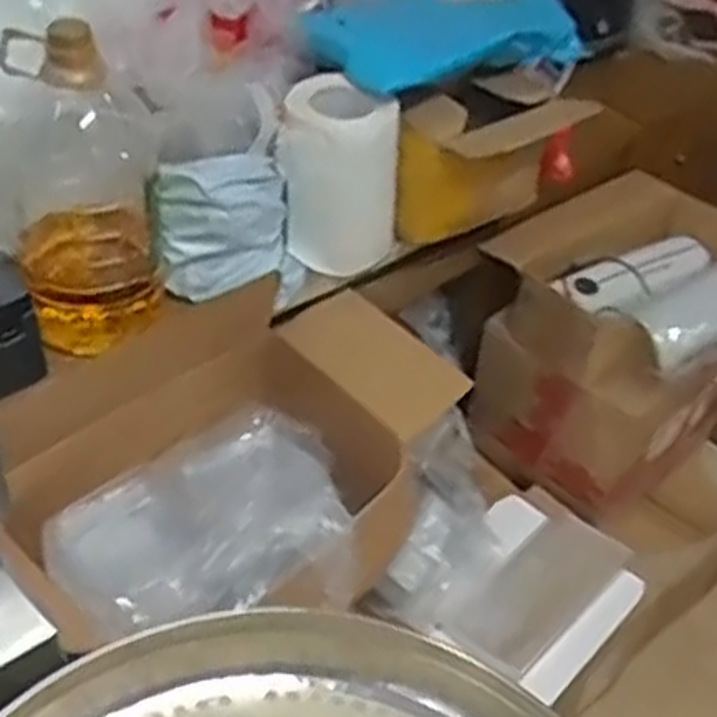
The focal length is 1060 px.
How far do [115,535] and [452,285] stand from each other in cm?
67.8

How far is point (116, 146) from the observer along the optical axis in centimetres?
103.7

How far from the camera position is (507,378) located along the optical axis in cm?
158.8

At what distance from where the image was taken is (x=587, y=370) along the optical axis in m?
1.434

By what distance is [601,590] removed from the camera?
58.86 inches

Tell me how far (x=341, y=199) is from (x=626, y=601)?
698mm

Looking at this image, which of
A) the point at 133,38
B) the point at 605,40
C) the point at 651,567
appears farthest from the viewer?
the point at 605,40

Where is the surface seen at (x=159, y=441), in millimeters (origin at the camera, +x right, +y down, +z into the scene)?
(-227, 94, 1205)

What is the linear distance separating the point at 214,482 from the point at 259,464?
2.40 inches

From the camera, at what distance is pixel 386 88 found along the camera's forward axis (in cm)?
130.3

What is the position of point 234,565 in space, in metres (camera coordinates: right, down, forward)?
(-0.125, 0.208, 1.063)

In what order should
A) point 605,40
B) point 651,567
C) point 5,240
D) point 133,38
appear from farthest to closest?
point 605,40
point 651,567
point 133,38
point 5,240

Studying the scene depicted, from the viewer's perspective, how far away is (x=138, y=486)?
43.55 inches

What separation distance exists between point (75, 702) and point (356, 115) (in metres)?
0.720

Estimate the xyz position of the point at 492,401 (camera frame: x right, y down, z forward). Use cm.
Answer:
(20.5, 6.6, 162.9)

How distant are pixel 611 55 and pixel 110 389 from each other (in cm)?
101.6

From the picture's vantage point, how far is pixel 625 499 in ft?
5.152

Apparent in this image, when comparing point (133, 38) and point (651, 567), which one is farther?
point (651, 567)

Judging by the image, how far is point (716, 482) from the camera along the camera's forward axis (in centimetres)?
169.2

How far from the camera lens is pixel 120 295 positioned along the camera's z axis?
3.747 feet

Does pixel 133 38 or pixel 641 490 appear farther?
pixel 641 490

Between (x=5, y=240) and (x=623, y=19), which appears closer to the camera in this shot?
(x=5, y=240)

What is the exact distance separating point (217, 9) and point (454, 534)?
27.35 inches
